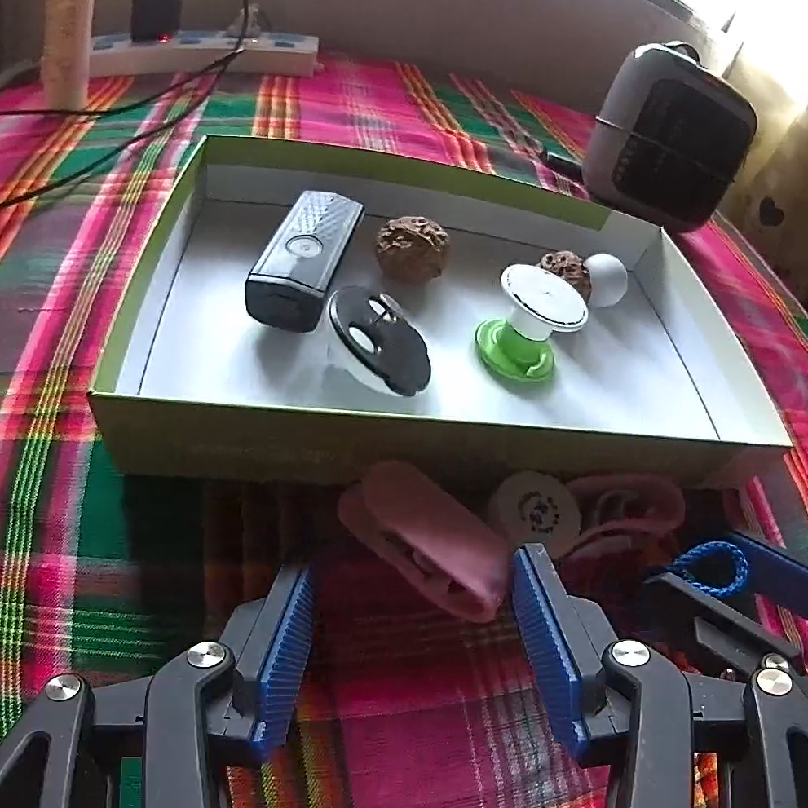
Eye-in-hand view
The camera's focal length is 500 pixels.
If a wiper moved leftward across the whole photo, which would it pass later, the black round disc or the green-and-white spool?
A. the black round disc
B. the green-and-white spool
A
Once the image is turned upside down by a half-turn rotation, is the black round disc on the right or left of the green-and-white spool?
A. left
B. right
B
